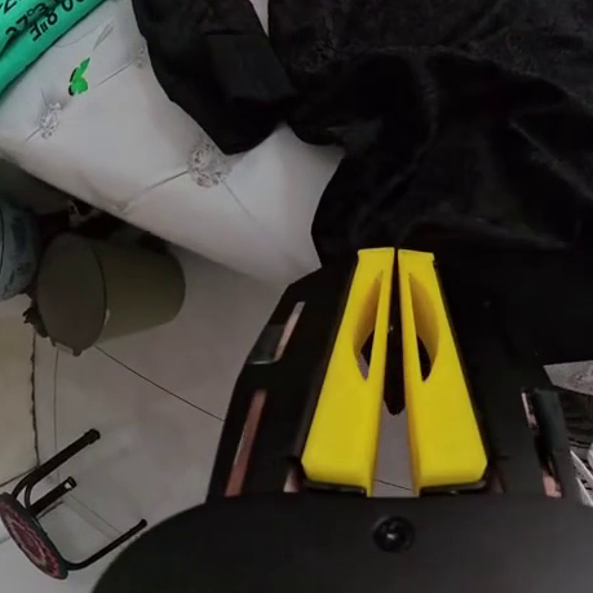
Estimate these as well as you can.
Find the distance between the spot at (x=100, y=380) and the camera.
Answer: 1.429 metres.
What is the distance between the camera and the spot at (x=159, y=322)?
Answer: The depth is 1.222 metres.
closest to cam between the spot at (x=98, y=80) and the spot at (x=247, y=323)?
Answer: I'd say the spot at (x=98, y=80).
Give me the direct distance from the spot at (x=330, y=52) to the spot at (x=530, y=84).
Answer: ~0.142 metres
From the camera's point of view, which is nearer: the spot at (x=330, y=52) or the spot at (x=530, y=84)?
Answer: The spot at (x=530, y=84), I think.
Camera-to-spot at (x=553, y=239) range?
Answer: The camera is 0.183 metres from the spot at (x=553, y=239).
